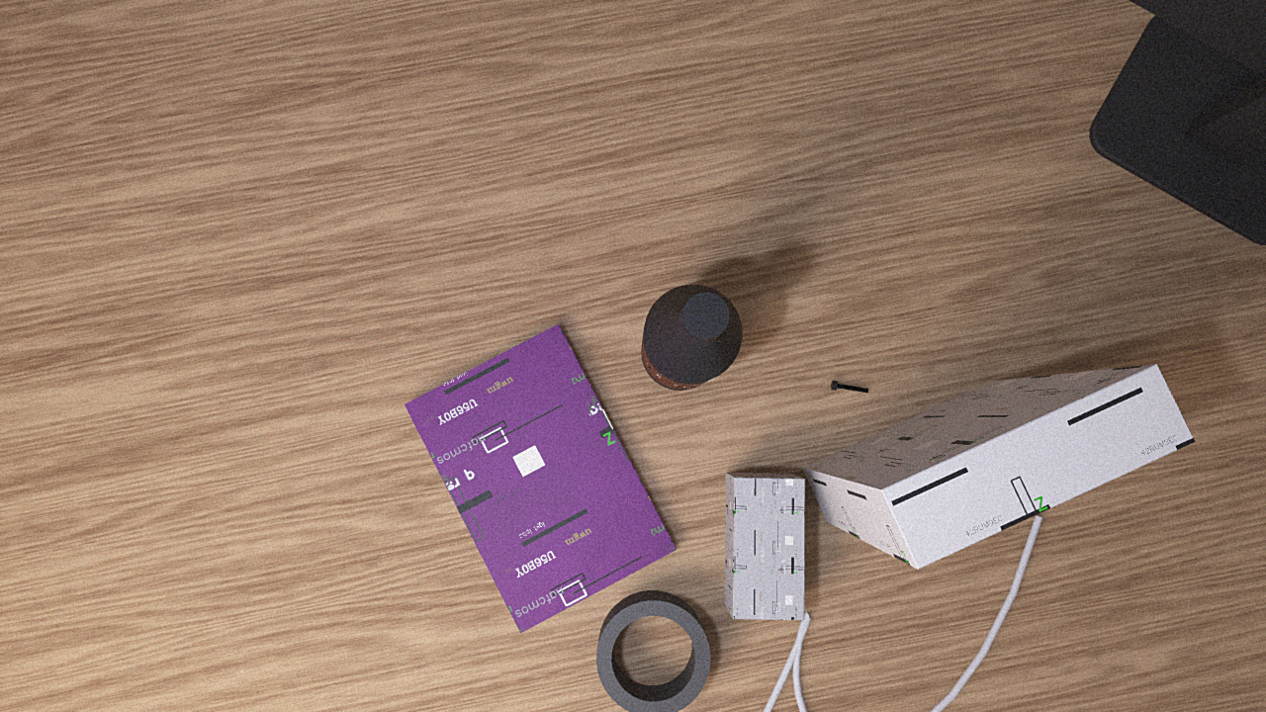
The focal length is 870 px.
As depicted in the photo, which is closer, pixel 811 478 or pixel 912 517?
pixel 912 517

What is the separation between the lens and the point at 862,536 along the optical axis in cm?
70.5

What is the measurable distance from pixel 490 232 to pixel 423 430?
204mm

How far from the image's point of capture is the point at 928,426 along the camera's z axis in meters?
0.752

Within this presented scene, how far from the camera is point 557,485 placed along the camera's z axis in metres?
0.829

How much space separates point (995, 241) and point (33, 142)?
3.156 feet

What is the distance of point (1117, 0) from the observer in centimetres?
88.3

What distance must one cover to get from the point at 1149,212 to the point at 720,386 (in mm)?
461

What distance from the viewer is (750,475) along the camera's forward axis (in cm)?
81.1

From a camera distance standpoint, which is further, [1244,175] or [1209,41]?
[1244,175]

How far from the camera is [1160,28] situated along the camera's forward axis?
870 millimetres

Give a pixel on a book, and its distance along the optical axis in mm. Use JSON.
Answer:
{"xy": [540, 478], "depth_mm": 830}

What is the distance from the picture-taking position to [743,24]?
0.880m

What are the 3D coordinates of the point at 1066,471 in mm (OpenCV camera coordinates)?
(288, 77, 580)

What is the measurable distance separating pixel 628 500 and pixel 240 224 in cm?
46.9

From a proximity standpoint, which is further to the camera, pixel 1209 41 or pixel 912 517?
pixel 1209 41

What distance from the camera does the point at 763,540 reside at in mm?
772

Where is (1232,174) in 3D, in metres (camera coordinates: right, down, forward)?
(0.591, -0.179, 0.860)
